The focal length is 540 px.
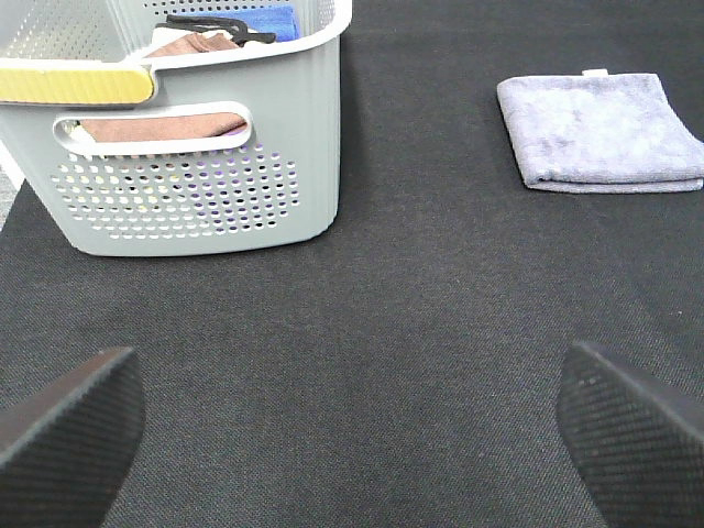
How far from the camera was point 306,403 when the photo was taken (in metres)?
0.362

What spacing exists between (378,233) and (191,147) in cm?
17.5

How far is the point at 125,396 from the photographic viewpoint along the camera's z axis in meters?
0.102

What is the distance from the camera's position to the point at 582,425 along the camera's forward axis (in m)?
0.104

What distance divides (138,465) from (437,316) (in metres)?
0.222

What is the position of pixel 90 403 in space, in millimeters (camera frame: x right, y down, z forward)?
(-43, 27, 90)

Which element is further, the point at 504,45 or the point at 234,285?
the point at 504,45

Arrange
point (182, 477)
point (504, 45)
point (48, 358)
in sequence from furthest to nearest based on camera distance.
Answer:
1. point (504, 45)
2. point (48, 358)
3. point (182, 477)

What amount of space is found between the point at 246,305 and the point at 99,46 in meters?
0.317

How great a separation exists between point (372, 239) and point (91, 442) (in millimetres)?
367

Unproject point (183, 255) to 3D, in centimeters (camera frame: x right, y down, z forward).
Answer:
(-13.6, 1.3, 44.2)

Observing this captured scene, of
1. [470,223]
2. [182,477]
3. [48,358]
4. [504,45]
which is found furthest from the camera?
[504,45]

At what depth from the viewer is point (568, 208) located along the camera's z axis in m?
0.473

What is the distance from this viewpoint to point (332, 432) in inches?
13.79

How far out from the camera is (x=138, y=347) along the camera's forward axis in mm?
392

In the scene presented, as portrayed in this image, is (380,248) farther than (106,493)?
Yes

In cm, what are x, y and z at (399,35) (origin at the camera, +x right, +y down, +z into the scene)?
(6.0, -24.5, 65.3)

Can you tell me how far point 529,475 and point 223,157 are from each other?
27.6 centimetres

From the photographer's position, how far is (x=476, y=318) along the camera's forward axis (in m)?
0.402

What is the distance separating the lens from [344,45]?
63.8 cm

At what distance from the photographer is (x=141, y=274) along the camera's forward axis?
434 mm

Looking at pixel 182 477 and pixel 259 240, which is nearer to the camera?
pixel 182 477

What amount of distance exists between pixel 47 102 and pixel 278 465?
251 millimetres
